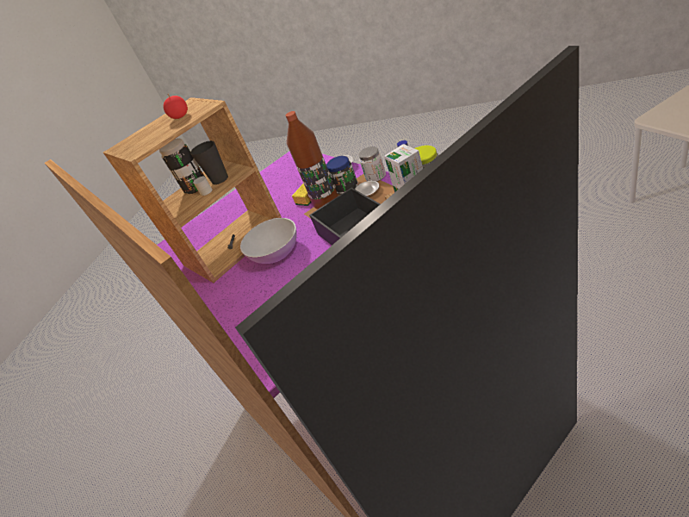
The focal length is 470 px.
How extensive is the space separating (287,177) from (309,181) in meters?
0.322

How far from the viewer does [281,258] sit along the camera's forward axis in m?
1.349

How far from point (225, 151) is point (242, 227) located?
0.255 meters

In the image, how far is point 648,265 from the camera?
212.5 cm

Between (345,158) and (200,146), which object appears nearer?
(200,146)

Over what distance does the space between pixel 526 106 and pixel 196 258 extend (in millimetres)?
931

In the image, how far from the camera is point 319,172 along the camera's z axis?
143.5 cm

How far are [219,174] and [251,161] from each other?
101 mm

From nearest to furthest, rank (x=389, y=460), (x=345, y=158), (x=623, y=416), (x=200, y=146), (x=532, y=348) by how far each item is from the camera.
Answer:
(x=389, y=460)
(x=532, y=348)
(x=200, y=146)
(x=345, y=158)
(x=623, y=416)

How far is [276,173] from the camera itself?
1800 mm

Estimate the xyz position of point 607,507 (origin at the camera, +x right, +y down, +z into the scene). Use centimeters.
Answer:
(83.3, 78.6, 149.9)

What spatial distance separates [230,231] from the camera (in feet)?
5.138

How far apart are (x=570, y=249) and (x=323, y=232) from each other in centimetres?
64.4

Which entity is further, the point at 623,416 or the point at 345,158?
the point at 623,416

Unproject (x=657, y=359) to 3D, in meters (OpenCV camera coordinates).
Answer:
(1.188, 0.384, 1.798)

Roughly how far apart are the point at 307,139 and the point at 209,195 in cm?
32.3

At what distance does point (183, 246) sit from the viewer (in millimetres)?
1347

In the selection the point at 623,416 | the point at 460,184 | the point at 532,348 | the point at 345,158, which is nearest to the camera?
the point at 460,184

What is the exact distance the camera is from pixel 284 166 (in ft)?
5.973

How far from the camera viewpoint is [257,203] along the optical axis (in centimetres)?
154.4

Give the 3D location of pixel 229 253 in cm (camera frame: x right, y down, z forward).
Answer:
(-35.6, -1.5, 146.8)

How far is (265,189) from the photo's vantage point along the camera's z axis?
4.719ft

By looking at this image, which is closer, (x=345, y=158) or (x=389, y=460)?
(x=389, y=460)
